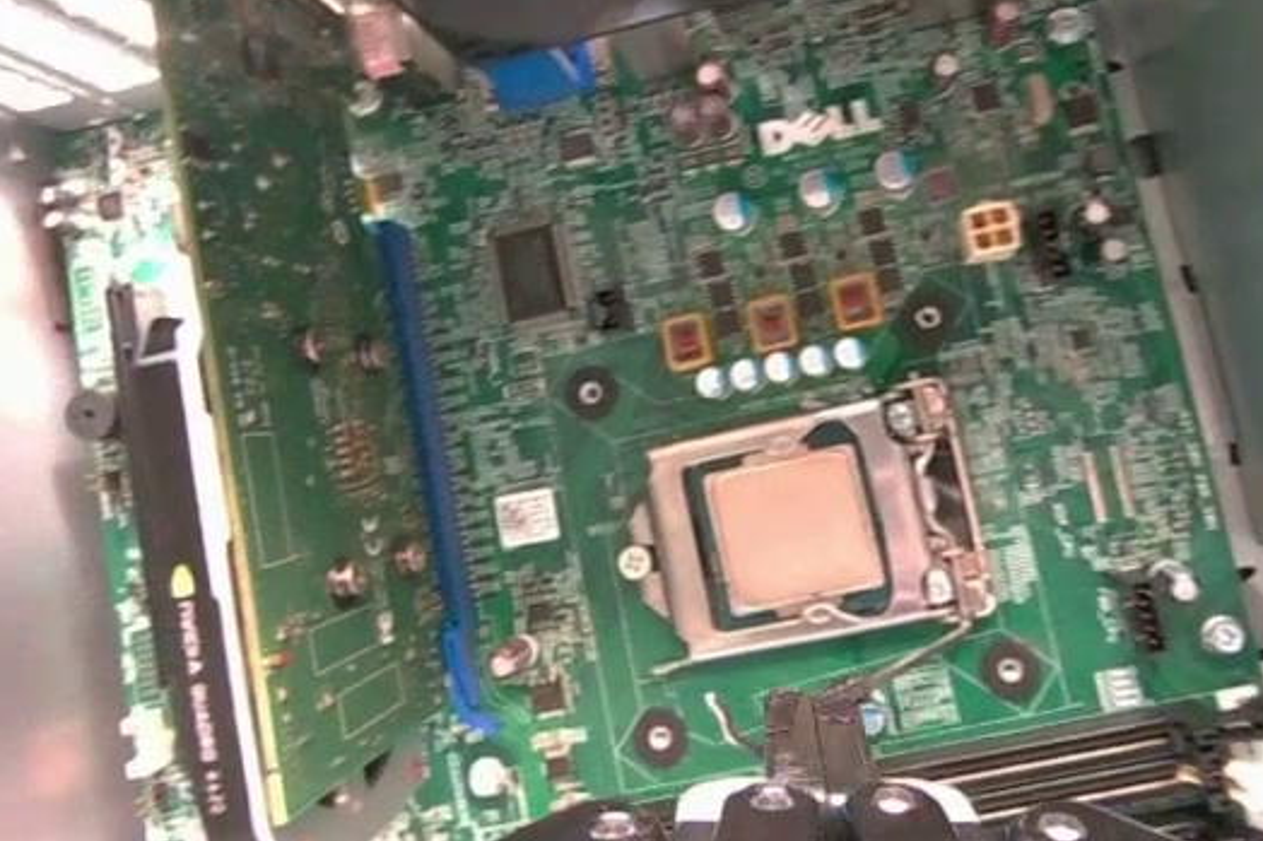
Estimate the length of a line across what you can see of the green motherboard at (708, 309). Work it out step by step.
Real size ~ 17.9 cm
Edge pixels: (216, 414), (1140, 219)
Apparent size = sqrt((1140 - 216)**2 + (414 - 219)**2) = 944 px
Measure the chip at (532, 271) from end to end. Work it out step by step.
Real size ~ 2.1 cm
Edge pixels: (525, 227), (541, 319)
Apparent size = sqrt((541 - 525)**2 + (319 - 227)**2) = 93 px
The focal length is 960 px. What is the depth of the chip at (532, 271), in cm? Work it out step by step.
Depth = focal length * real size / apparent size = 960 * 2.1 / 93 = 21.7 cm
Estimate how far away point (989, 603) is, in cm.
19.6
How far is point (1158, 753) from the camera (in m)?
0.189
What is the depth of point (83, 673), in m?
0.214
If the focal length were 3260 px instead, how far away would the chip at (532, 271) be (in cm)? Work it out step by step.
Depth = focal length * real size / apparent size = 3260 * 2.1 / 93 = 73.6 cm
